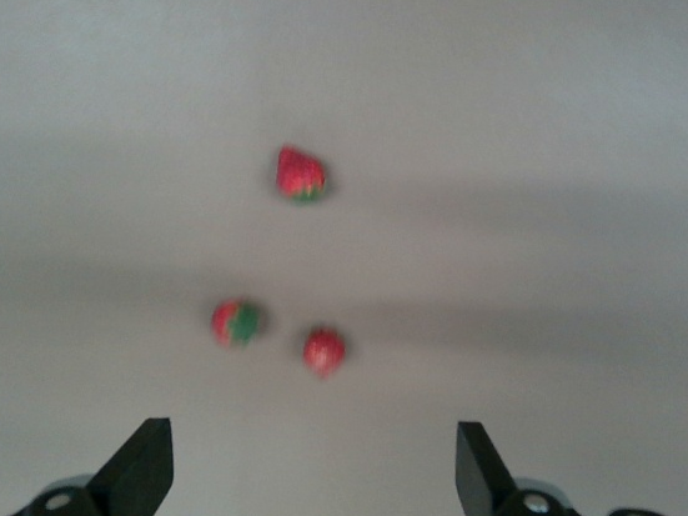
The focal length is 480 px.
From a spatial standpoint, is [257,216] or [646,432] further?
[646,432]

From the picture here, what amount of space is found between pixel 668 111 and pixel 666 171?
38mm

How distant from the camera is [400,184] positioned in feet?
1.06

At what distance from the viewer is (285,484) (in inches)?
15.66

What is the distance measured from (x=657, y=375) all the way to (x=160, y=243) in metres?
0.38

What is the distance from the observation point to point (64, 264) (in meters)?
0.35

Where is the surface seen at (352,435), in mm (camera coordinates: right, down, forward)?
(7, 140, 381)

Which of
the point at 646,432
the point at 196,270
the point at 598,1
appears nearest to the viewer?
the point at 598,1

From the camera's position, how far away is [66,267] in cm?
34.9

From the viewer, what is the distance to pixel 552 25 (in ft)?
0.95

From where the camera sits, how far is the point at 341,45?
0.30 meters

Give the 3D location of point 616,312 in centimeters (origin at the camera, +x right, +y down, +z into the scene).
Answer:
(19.6, 4.0, 34.3)

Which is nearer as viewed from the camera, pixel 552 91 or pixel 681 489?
pixel 552 91

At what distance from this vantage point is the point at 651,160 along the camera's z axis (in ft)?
1.02

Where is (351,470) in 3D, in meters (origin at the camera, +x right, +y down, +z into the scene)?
(0.006, 0.172, 0.391)

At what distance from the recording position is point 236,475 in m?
0.40

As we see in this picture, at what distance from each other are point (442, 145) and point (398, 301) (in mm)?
112

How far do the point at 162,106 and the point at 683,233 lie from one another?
0.36 metres

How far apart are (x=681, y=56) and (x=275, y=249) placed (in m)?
0.29

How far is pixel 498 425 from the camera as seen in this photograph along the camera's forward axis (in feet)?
1.23

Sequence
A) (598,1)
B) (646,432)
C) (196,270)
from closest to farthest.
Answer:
(598,1) → (196,270) → (646,432)

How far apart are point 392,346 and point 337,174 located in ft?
0.43

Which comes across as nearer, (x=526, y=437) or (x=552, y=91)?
(x=552, y=91)
